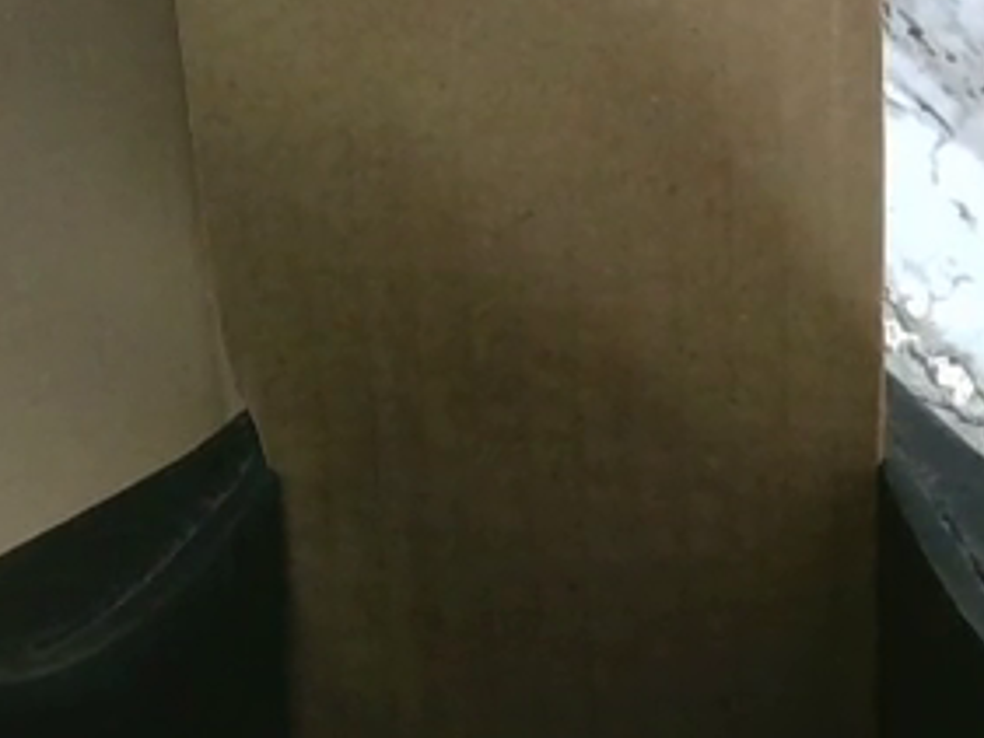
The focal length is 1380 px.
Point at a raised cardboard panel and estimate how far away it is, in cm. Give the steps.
Location: (520, 50)
Edge pixels: (201, 188), (880, 188)
Size in the image = 880 − 201 = 679 px
Real size ≈ 5.0 cm
Distance = focal length × real size ÷ size in the image = 1380 × 5.0 ÷ 679 = 10.2 cm
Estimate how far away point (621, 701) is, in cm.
10.8
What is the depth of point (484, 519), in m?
0.10
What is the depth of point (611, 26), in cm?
9.9
